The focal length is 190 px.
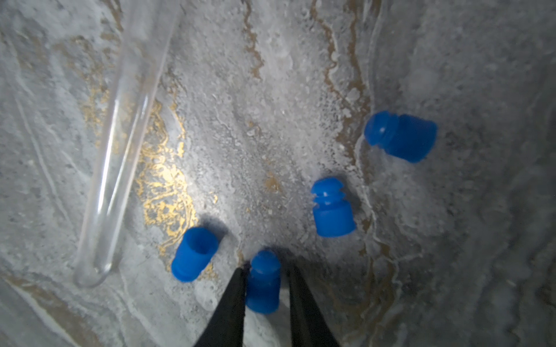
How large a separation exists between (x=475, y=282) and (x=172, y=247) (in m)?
0.146

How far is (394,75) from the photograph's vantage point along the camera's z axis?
7.9 cm

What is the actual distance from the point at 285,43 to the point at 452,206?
0.098 m

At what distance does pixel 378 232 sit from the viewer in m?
0.090

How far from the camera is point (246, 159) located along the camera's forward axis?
88 mm

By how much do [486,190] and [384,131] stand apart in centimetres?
5.6

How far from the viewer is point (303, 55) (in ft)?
0.261

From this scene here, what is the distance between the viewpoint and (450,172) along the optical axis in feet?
0.277

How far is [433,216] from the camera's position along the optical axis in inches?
3.46

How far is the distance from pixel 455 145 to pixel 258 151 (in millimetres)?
84

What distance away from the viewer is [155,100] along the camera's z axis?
0.085m

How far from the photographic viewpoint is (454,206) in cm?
8.7

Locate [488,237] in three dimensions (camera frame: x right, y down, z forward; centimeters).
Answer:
(9.9, 2.8, 8.8)

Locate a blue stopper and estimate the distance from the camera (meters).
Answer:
[263,282], 0.084 meters

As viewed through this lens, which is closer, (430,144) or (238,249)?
(430,144)

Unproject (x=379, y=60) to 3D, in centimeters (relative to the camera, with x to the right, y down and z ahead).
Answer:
(4.4, -4.1, 7.9)

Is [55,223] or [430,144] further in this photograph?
[55,223]
